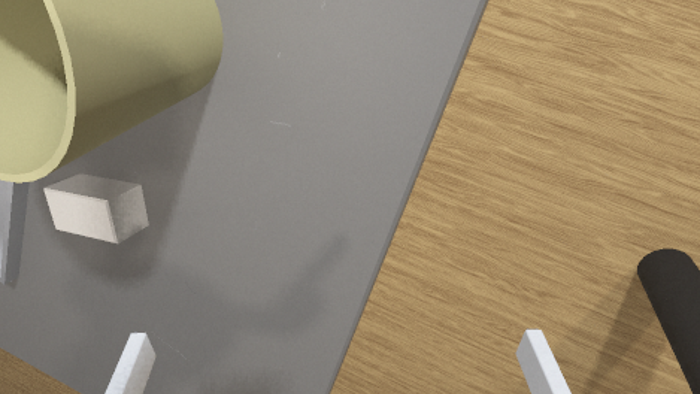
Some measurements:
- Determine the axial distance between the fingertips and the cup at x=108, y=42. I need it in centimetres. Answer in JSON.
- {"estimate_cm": 7.6}
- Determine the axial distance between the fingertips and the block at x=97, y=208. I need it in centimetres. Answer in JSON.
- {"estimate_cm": 13.7}
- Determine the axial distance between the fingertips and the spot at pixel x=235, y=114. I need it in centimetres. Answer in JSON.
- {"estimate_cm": 14.8}
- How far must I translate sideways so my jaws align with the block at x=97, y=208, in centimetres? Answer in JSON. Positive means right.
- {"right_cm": -13.4}
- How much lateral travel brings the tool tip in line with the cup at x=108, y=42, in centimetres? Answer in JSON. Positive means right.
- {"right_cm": -7.1}
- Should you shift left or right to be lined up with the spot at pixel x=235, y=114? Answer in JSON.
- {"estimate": "left"}
